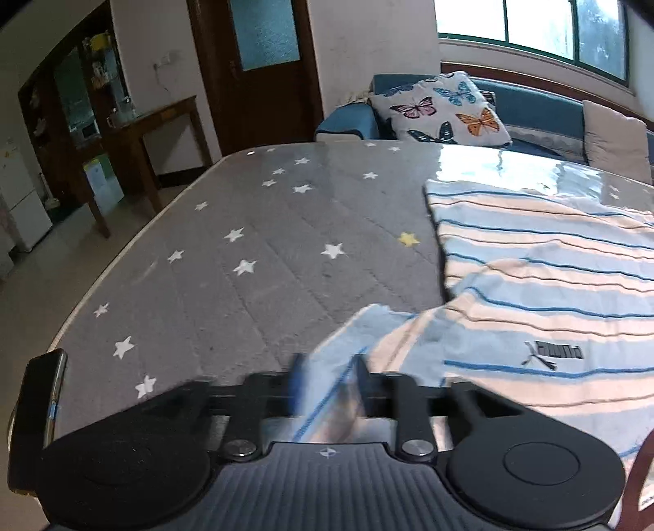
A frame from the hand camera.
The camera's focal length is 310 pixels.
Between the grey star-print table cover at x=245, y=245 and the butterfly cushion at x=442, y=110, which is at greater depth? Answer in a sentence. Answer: Of the two, the grey star-print table cover at x=245, y=245 and the butterfly cushion at x=442, y=110, the farther is the butterfly cushion.
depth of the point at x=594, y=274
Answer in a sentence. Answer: In camera coordinates, the point at x=594, y=274 has a depth of 0.228 m.
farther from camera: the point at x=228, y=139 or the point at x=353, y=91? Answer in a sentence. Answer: Of the point at x=228, y=139 and the point at x=353, y=91, the one with the larger depth is the point at x=228, y=139.
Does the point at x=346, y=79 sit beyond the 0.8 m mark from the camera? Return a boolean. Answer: true
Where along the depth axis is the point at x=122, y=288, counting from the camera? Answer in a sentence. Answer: Looking through the camera, the point at x=122, y=288 is about 0.298 m away.
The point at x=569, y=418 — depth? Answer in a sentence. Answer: Seen from the camera, the point at x=569, y=418 lies at a depth of 0.137 m.
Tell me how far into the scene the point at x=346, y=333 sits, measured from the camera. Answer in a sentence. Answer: The estimated depth of the point at x=346, y=333 from the camera is 0.211 m.
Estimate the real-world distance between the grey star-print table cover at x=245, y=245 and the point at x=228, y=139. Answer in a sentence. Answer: A straight line from the grey star-print table cover at x=245, y=245 to the point at x=228, y=139 would be 2.272 m long.
